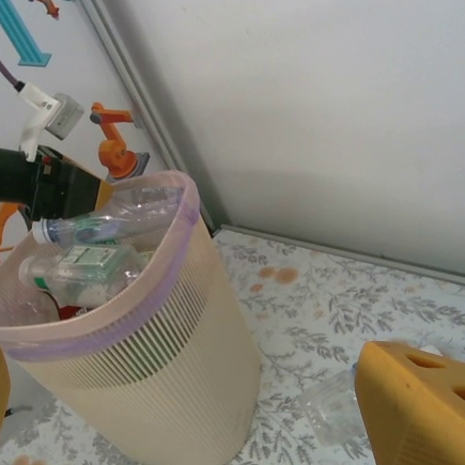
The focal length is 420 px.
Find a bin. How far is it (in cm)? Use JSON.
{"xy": [155, 367], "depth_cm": 40.3}
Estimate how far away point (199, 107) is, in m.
0.826
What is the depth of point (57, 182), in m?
0.436
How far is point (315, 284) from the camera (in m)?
0.677
